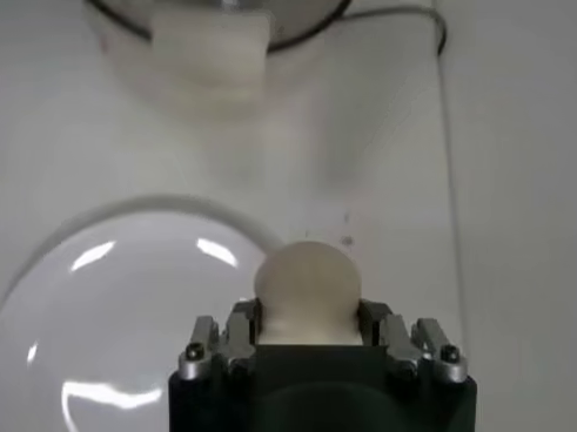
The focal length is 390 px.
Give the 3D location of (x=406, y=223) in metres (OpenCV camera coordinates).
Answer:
(0.142, 0.009, 0.469)

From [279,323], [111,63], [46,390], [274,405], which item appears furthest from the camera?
[111,63]

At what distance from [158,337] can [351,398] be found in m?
0.31

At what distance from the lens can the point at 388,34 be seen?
1.656ft

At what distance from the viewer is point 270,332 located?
211mm

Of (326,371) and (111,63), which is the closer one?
(326,371)

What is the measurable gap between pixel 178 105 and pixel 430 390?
396mm

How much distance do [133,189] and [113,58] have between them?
0.15m

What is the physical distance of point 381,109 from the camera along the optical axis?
1.596 ft

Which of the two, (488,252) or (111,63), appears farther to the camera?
(488,252)

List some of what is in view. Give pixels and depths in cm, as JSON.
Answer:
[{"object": "plate", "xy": [41, 342], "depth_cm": 36.5}, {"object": "held bun", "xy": [307, 288], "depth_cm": 22.8}]

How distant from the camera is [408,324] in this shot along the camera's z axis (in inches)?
17.68

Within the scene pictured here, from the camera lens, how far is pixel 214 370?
0.15m

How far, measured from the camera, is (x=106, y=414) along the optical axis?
0.37 metres

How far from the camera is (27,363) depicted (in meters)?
0.36

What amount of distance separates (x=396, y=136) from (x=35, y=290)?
42.6 cm

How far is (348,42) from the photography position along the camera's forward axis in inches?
19.40

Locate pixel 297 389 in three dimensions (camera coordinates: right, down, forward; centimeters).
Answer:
(0.3, 6.1, 13.7)
